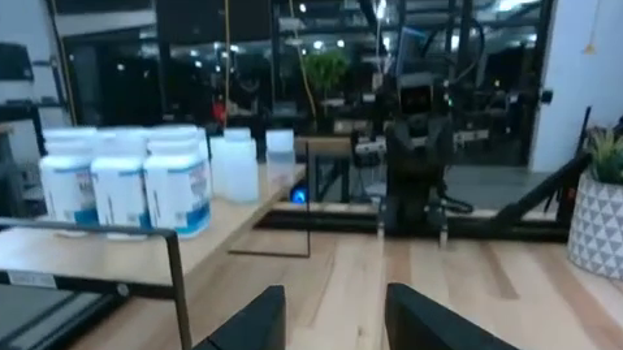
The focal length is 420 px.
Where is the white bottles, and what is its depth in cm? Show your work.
Position in the image: (125, 181)
Edge pixels: (93, 180), (143, 177)
Apparent span = sqrt((143 - 93)^2 + (180 - 177)^2) = 50 px
True span: about 3.7 cm
Distance from the camera = focal length * true span / apparent span = 420 * 3.7 / 50 = 31.1 cm
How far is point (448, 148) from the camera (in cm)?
53.7
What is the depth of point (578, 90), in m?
3.978
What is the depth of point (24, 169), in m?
3.597
